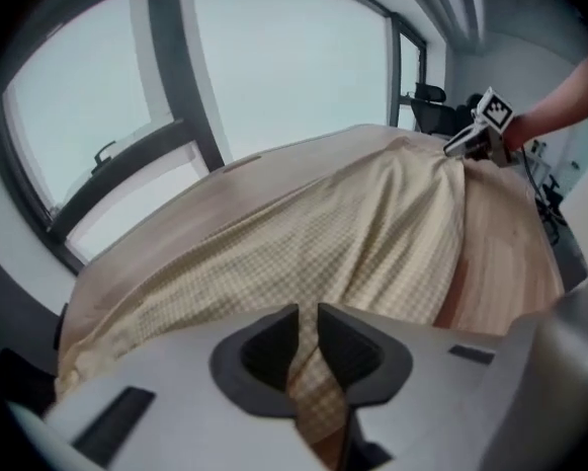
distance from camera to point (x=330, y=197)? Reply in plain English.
Somewhere near 0.214 meters.
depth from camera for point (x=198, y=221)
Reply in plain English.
Point (x=198, y=221) sits about 0.244 meters away.
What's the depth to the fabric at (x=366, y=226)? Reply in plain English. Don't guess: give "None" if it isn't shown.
Its depth is about 0.161 meters.
